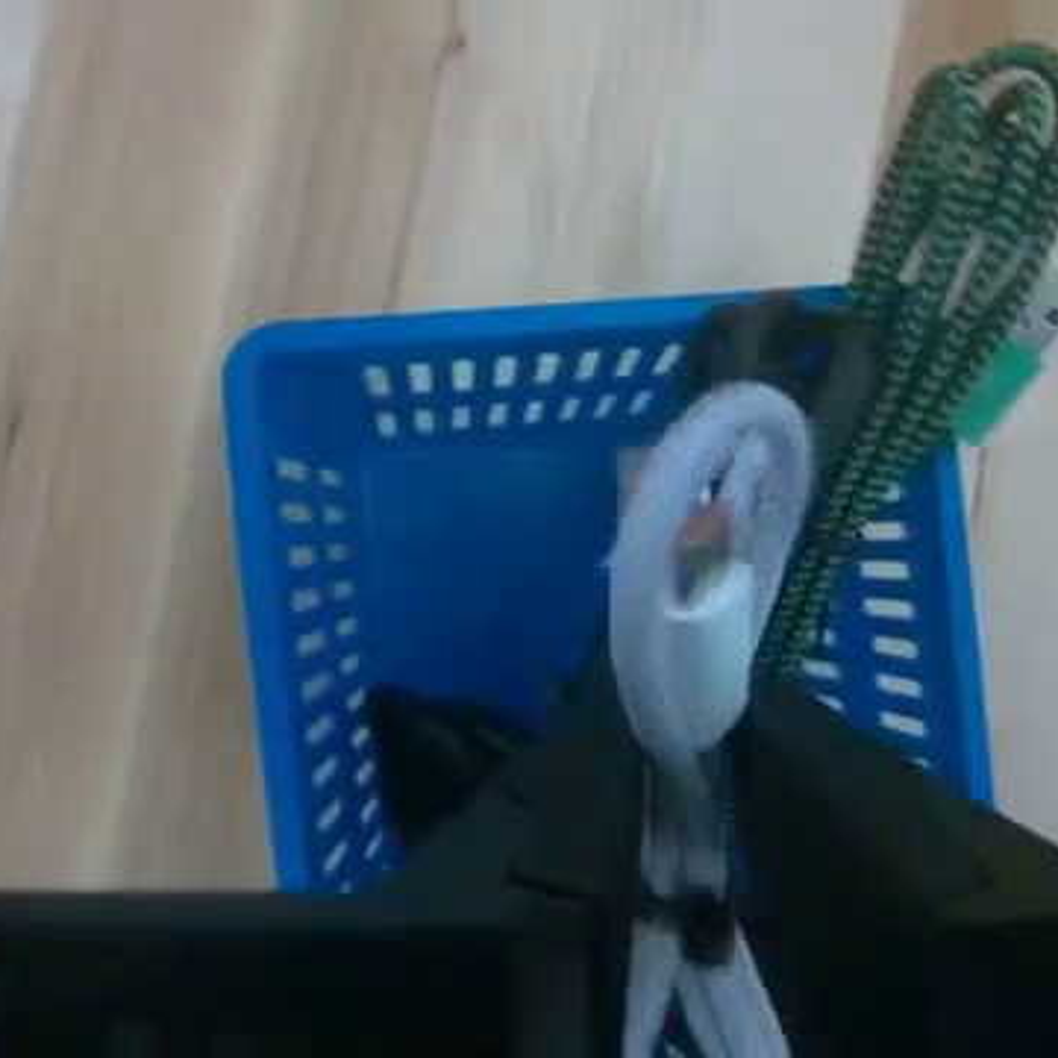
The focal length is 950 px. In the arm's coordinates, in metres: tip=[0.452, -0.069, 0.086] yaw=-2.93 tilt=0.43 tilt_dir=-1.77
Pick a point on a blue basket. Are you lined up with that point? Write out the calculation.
Blue basket: pixel (433, 430)
Spot straight below the gripper: (567, 636)
Offset right in the picture ≈ -0.028 m
Offset up in the picture ≈ 0.041 m
Picture right, in the arm's axes = (cos(yaw), sin(yaw)) = (cos(-2.93), sin(-2.93)) = (-0.978, -0.210)
Picture up, in the arm's axes = (-sin(yaw), cos(yaw)) = (0.210, -0.978)
Move = offset right × picture right + offset up × picture up = -0.028 × (-0.978, -0.210) + 0.041 × (0.210, -0.978) = (0.036, -0.034) m
Target = tip + move = (0.452, -0.069) + (0.036, -0.034) = (0.488, -0.103) m
Length of the move = √(0.036² + (-0.034)²) = 0.050 m
Lined up (within 0.02 m)? 0.050 ≥ 0.02, so no
